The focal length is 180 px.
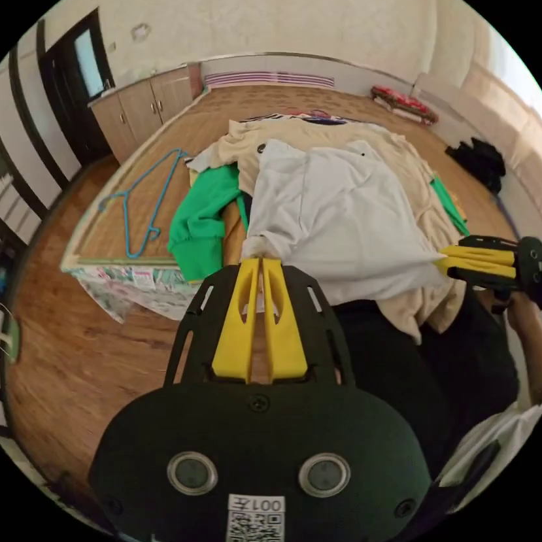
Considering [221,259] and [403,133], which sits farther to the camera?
[403,133]

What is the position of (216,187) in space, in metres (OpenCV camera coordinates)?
(-0.102, -0.155, 0.316)

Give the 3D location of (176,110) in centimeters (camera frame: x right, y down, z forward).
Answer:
(-83.8, -142.4, 112.2)

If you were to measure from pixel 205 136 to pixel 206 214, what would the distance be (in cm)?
62.3

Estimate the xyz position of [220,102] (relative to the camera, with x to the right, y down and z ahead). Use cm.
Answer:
(-35.0, -118.6, 93.4)

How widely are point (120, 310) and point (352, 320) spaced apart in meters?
0.713

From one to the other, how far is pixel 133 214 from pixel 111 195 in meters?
0.188

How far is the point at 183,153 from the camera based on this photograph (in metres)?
0.543

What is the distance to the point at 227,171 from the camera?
0.356m

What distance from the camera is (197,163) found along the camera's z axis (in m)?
0.419

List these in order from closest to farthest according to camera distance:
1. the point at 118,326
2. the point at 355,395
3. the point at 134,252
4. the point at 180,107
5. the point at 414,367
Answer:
the point at 355,395 → the point at 414,367 → the point at 134,252 → the point at 118,326 → the point at 180,107

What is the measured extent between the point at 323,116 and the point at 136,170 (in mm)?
765

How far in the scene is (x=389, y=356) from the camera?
21.2cm

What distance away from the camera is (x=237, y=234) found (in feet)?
0.989

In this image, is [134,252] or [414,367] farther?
[134,252]

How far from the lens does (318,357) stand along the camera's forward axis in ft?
0.222

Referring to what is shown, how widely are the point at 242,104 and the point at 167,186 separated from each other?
3.028 ft

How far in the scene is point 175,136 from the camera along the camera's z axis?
638 mm

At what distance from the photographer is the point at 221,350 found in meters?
0.069

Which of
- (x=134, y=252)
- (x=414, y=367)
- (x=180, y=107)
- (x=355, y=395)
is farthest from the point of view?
(x=180, y=107)

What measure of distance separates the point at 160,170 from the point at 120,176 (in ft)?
0.631

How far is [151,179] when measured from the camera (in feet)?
1.537

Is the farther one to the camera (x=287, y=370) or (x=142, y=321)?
(x=142, y=321)
